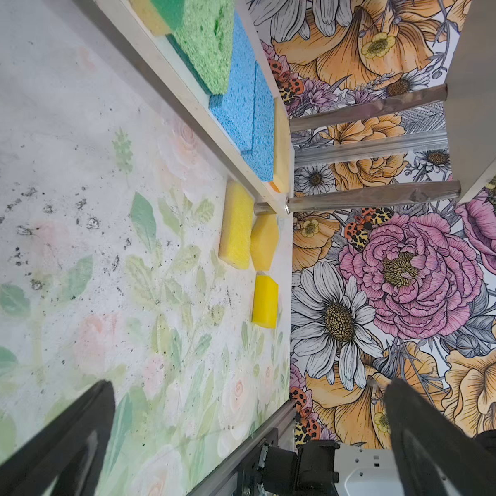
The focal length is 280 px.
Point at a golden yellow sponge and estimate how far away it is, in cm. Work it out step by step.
Pixel: (265, 236)
Endpoints: (263, 270), (265, 214)
Apparent size = √((265 − 263)² + (270 − 214)²) = 56 px
Physical size ≈ 10.3 cm
Distance from the camera = focal length × physical size ÷ apparent size = 280 × 10.3 ÷ 56 = 51.5 cm
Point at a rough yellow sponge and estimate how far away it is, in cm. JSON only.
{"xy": [265, 298], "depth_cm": 52.9}
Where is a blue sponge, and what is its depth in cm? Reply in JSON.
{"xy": [259, 157], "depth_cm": 33.8}
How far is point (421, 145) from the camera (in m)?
0.853
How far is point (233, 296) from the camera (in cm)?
44.4
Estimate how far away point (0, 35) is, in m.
0.163
